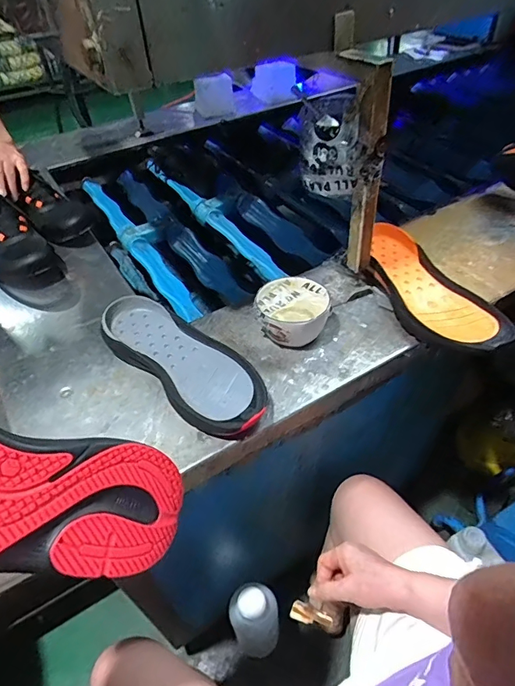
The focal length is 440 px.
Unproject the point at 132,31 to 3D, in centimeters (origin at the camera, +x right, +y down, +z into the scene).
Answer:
(-11.7, -29.2, 40.8)

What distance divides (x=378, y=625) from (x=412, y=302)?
0.434 meters

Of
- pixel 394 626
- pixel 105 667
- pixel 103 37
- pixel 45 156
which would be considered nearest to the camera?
pixel 103 37

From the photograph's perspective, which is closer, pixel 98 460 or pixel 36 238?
pixel 98 460

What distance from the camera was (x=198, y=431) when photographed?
543 millimetres

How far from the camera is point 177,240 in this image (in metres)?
1.001

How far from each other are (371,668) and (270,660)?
617 mm

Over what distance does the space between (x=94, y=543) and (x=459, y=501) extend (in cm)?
116.0

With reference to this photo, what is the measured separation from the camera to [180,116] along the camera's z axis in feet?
4.967

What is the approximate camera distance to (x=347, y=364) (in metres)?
0.616

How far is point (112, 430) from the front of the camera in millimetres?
560

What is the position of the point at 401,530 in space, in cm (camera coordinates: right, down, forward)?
(19.9, 25.9, 60.2)

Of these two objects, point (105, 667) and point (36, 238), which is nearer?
point (105, 667)

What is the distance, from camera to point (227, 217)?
41.38 inches

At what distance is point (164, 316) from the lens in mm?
655

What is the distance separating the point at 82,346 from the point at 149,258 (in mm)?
311

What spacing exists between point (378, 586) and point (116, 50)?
614 mm

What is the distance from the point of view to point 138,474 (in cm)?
34.0

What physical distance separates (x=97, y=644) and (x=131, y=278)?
0.941 meters

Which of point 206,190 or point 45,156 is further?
point 45,156

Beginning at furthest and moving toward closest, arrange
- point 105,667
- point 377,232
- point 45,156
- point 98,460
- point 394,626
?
point 45,156, point 377,232, point 105,667, point 394,626, point 98,460

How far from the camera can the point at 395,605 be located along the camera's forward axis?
48.6 cm

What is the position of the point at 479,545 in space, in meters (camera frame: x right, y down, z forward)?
(0.424, 0.388, 0.834)
